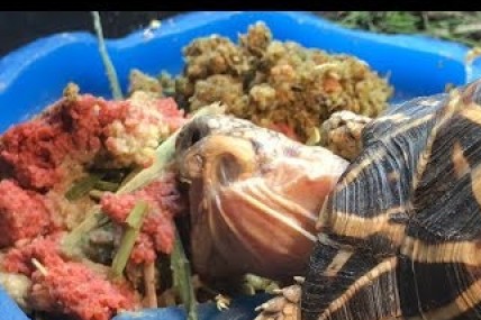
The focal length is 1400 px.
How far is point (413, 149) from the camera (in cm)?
24.2
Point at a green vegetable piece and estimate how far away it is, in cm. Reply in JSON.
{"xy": [129, 237], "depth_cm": 27.2}
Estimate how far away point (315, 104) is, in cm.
30.5
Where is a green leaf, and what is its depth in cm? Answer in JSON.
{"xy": [188, 302], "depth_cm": 27.2}
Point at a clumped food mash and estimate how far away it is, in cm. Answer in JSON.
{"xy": [273, 81], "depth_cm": 30.4}
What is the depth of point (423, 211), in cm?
23.3
